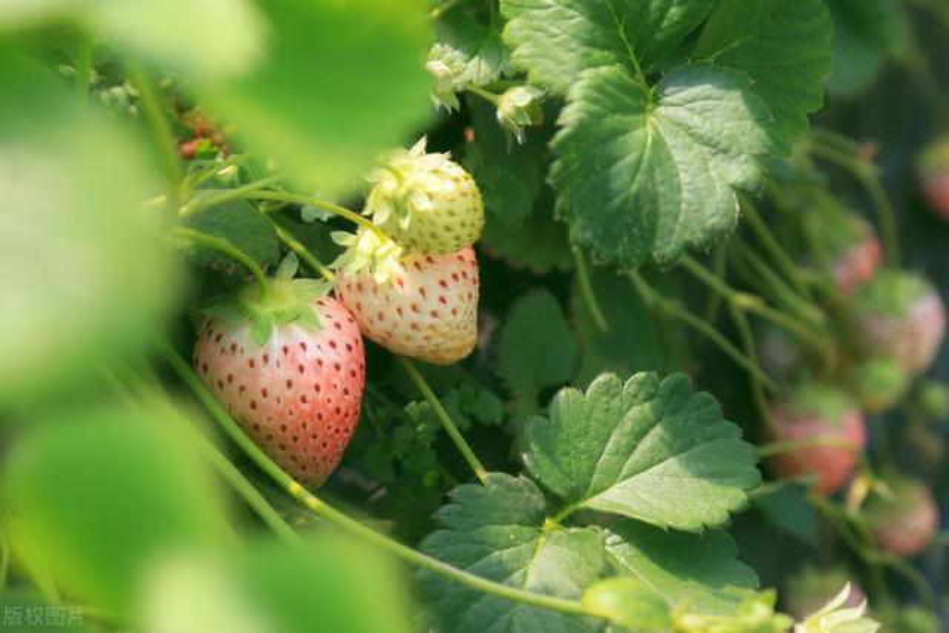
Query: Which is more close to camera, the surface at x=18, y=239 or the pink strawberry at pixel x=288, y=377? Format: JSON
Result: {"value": "surface at x=18, y=239"}
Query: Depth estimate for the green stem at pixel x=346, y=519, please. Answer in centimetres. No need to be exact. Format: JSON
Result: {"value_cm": 39}
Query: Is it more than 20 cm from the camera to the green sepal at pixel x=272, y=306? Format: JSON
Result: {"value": true}
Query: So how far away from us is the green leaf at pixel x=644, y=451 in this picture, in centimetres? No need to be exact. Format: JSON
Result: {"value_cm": 44}
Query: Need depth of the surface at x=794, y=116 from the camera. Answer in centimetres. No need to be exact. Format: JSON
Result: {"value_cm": 47}
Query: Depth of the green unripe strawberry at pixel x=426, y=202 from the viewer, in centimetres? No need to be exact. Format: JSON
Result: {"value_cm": 43}
